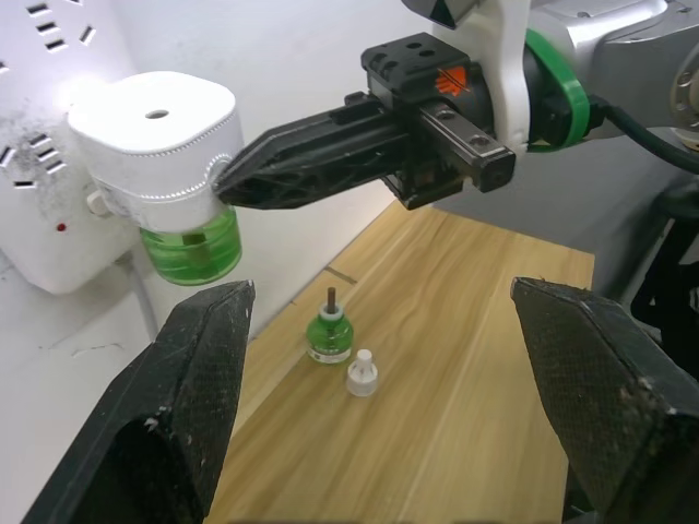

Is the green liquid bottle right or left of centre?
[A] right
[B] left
B

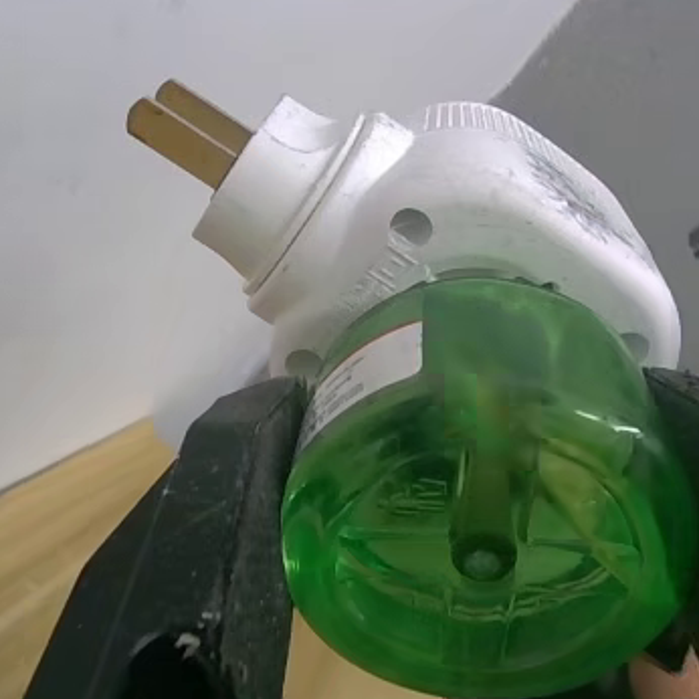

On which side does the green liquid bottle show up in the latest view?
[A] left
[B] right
B

